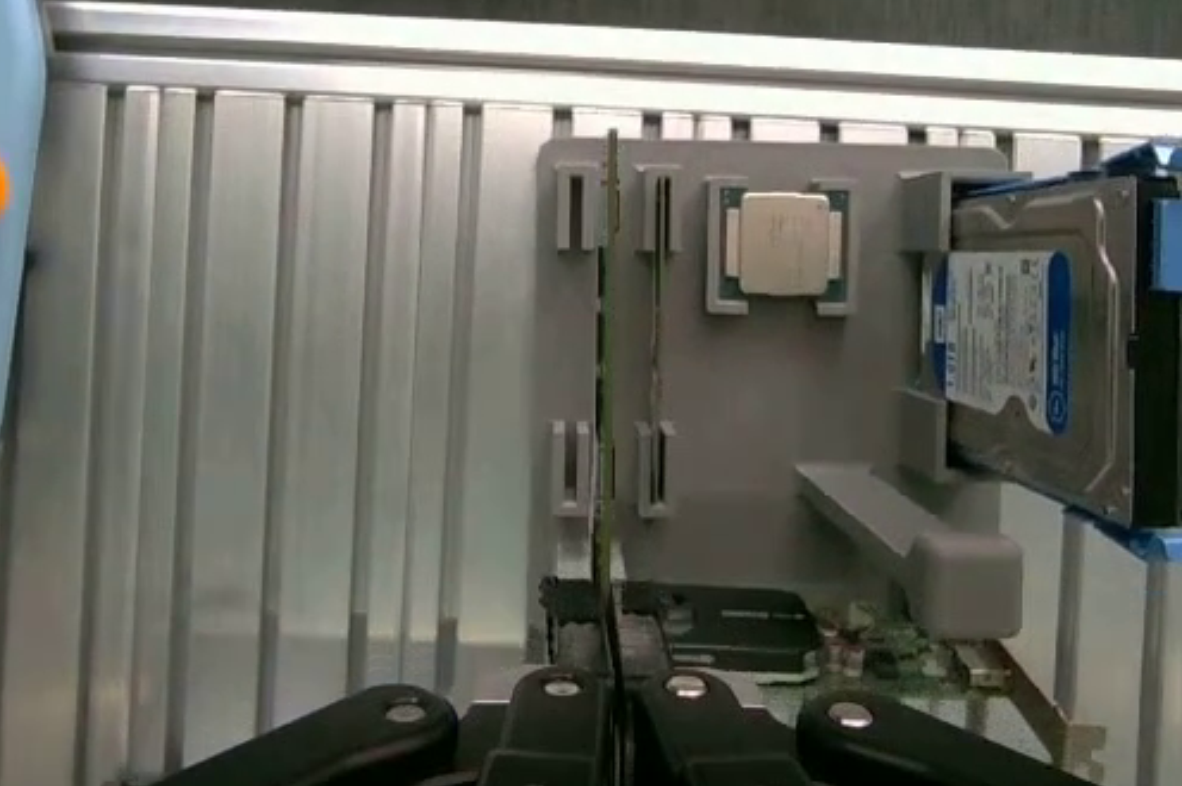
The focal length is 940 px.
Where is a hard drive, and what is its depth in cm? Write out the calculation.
Location: (1073, 284)
Opposite edges: (1057, 498), (1082, 175)
Size in the image = sqrt((1082 - 1057)**2 + (498 - 175)**2) = 324 px
Actual size ~ 10.3 cm
Depth = focal length * actual size / size in the image = 940 * 10.3 / 324 = 29.9 cm
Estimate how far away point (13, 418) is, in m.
0.41
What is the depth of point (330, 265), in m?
0.41
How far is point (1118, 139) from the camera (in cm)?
42.3
